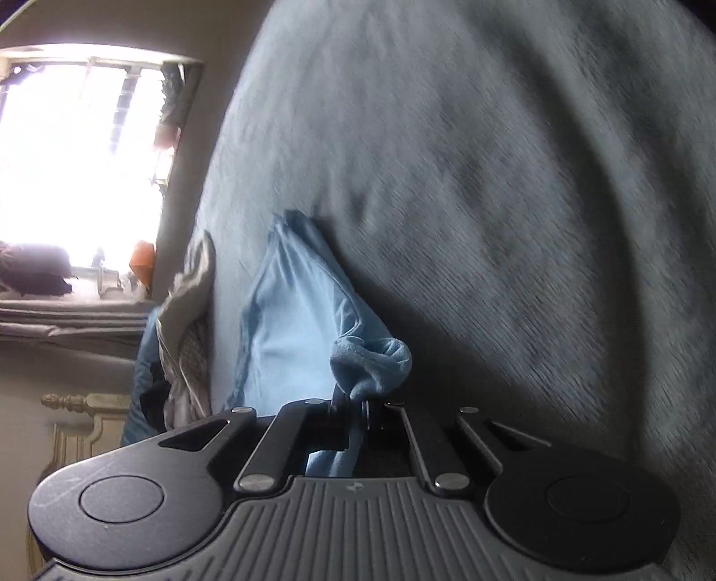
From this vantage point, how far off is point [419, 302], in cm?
About 16.1 cm
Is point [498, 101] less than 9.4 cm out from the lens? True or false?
False
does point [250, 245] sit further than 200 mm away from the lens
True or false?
True
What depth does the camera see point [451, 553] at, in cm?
About 4.0 cm
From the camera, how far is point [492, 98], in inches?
About 4.8 in
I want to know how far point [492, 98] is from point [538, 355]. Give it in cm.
About 11.5 cm
